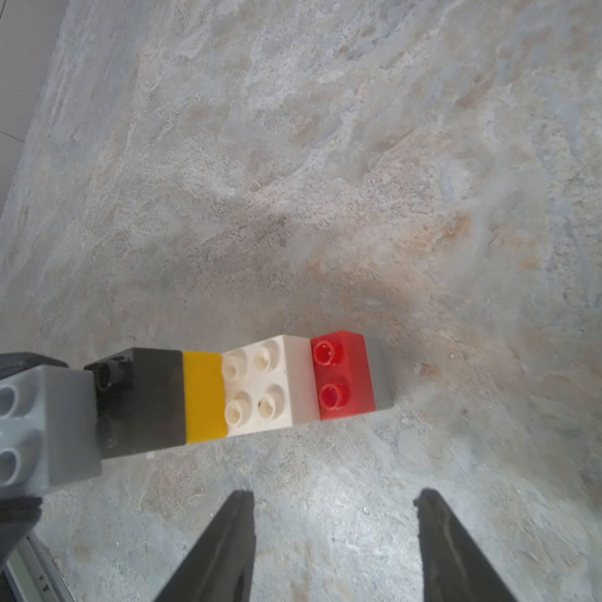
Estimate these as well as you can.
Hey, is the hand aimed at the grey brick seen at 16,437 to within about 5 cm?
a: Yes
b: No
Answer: b
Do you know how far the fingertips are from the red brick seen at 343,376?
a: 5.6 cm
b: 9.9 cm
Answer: a
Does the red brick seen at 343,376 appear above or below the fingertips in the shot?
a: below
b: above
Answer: b
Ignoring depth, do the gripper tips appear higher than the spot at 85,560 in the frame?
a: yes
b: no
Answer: a
